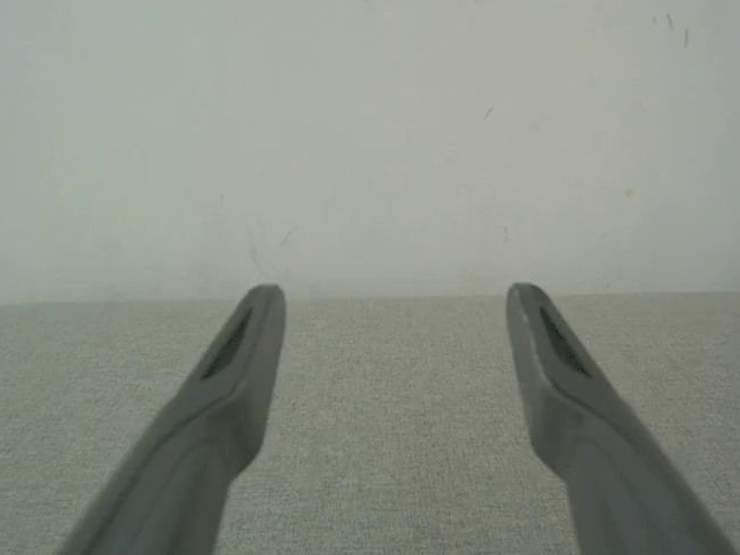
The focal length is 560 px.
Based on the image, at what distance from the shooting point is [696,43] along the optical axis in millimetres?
459

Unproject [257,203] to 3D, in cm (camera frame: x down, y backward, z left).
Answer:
(-7.1, -55.0, 10.8)

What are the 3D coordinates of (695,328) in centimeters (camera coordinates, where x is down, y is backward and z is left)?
(3.7, -38.6, -23.0)

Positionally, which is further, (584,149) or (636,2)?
(584,149)

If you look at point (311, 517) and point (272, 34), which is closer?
point (311, 517)

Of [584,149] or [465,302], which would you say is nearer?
[465,302]

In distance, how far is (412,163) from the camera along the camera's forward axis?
526 millimetres

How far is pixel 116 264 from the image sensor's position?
59.0cm

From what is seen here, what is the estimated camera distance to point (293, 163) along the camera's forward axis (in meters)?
0.527

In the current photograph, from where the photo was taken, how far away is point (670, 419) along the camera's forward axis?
0.301 meters

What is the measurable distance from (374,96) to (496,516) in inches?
14.18

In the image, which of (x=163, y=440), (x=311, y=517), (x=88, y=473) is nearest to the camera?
(x=163, y=440)

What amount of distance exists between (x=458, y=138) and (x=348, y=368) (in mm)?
258

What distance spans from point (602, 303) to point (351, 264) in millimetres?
258

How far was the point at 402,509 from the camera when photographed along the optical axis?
258mm

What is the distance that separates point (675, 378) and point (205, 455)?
332 millimetres

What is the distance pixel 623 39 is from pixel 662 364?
0.945 feet

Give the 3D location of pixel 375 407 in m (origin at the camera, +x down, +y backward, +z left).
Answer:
(0.072, -0.322, -0.003)

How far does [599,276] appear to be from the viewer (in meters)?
0.595

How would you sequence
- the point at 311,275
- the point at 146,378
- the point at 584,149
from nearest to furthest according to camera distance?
the point at 146,378
the point at 584,149
the point at 311,275

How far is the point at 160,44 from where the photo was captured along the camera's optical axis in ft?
1.535

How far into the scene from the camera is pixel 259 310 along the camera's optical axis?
94mm

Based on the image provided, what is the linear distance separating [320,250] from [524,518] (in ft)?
1.228
